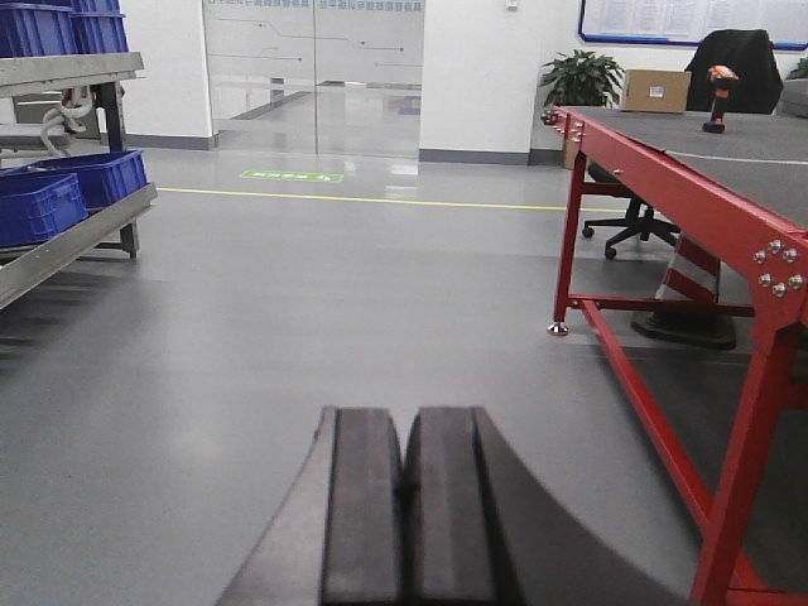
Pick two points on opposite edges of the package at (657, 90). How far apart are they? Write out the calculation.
Real size ~ 22.9 cm
Edge pixels: (623, 89), (686, 92)
Size in the image = sqrt((686 - 623)**2 + (92 - 89)**2) = 63 px
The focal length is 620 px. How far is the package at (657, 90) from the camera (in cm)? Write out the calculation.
Distance = focal length * real size / size in the image = 620 * 22.9 / 63 = 225.4 cm
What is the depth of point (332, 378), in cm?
192.9
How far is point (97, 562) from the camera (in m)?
1.250
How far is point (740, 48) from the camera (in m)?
2.932
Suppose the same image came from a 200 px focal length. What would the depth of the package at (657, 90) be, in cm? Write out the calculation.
Distance = focal length * real size / size in the image = 200 * 22.9 / 63 = 72.7 cm
